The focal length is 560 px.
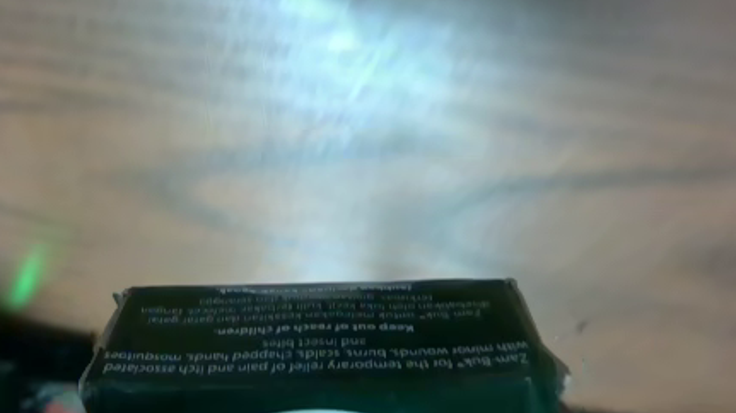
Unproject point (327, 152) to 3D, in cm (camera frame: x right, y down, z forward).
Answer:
(-1.3, -1.6, 16.7)

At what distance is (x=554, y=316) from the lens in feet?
0.743

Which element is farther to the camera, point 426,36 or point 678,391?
point 678,391

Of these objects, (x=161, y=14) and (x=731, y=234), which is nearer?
(x=161, y=14)

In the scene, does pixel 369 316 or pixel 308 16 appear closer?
pixel 369 316

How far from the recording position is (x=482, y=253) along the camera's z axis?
19.9 centimetres

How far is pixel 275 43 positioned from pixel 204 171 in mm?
59

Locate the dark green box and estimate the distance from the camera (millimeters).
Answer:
(318, 388), 62 millimeters

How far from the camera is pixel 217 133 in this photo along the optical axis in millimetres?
165

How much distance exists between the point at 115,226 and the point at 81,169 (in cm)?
3.4

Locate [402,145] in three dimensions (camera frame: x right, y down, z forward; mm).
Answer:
(9, -17, 161)

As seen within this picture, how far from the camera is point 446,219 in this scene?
18.5cm

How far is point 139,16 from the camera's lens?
0.135 metres

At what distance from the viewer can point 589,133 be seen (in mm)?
151

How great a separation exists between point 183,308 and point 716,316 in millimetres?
206

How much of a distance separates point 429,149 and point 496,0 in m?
0.047

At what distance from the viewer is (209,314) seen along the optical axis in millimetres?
71

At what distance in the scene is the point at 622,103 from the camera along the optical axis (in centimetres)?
14.2
